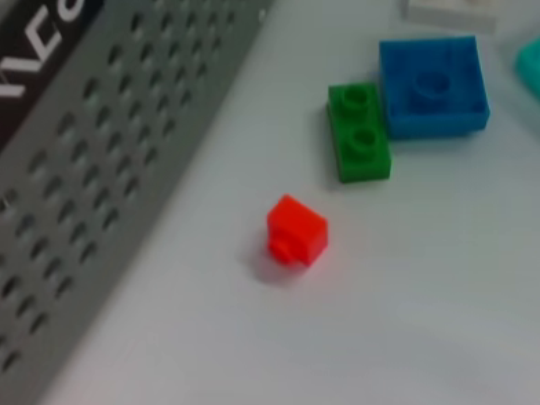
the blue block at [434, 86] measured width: 32 millimetres
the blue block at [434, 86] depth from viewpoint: 271 millimetres
